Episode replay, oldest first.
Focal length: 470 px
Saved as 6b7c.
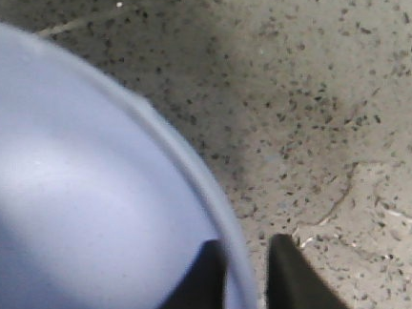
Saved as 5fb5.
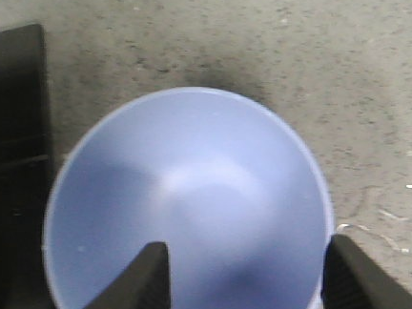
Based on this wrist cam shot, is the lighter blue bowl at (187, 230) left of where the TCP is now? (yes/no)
yes
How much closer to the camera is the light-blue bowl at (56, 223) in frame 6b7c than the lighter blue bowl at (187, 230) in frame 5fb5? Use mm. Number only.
135
